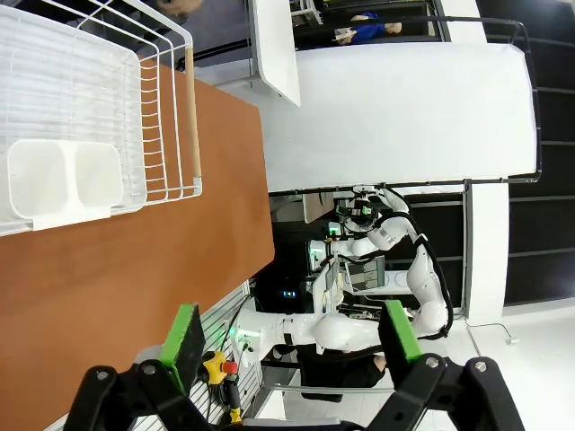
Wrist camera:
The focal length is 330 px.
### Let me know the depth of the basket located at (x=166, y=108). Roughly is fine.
65 cm.

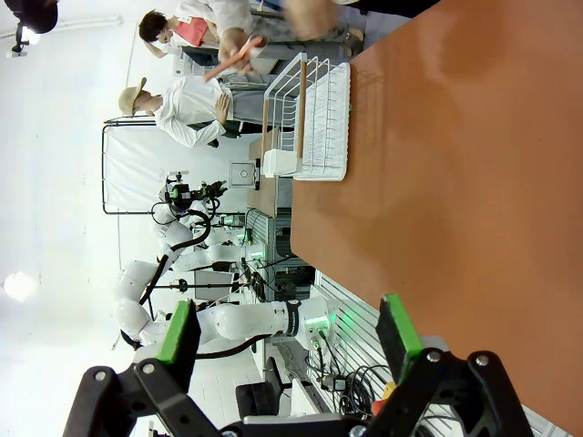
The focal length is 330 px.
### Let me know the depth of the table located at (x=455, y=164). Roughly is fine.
47 cm.

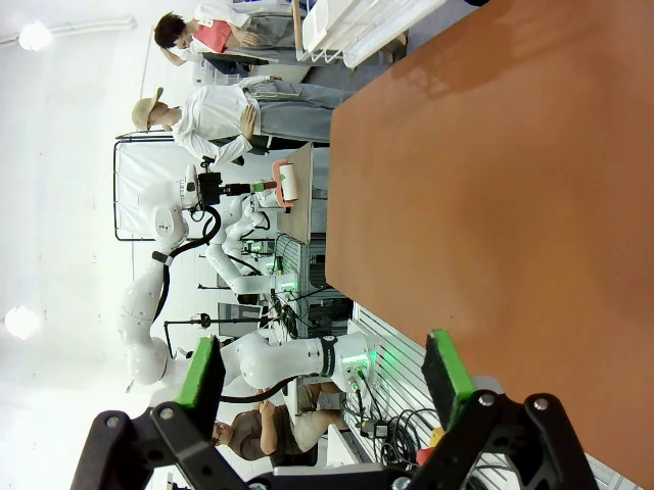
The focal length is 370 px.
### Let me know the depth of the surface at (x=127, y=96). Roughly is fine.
292 cm.

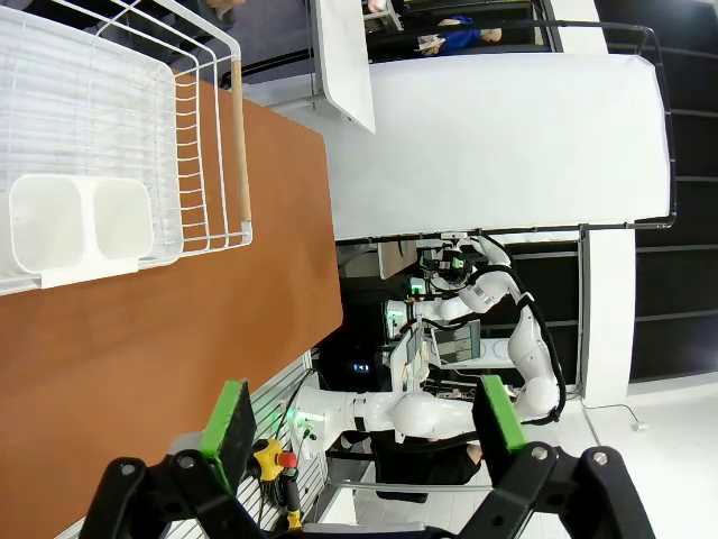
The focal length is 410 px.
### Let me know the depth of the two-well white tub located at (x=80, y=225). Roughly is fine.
27 cm.

